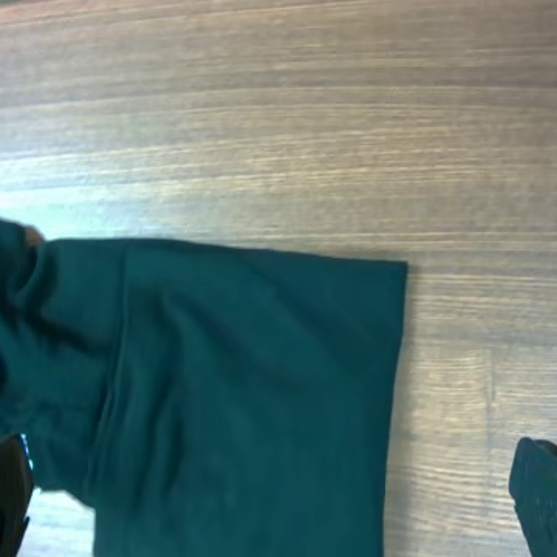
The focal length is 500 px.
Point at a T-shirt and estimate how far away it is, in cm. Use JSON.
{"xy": [181, 362], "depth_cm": 32.5}
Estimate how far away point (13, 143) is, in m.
0.385
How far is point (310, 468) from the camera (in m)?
0.299
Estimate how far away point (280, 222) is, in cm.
33.2
